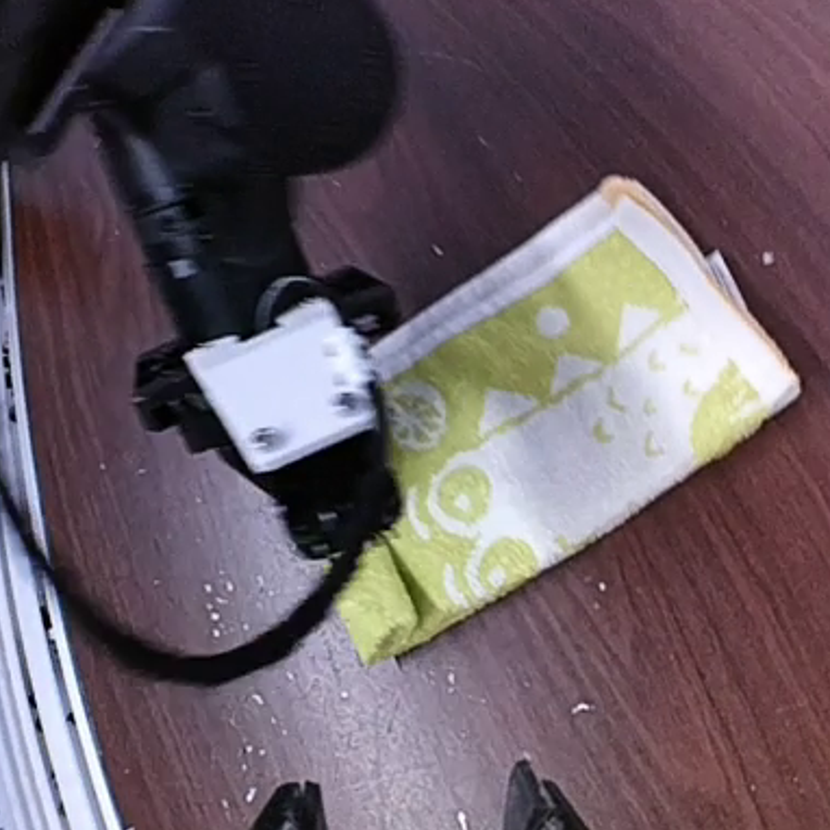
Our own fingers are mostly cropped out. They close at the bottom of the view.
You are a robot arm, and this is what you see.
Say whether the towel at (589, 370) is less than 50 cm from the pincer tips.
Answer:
Yes
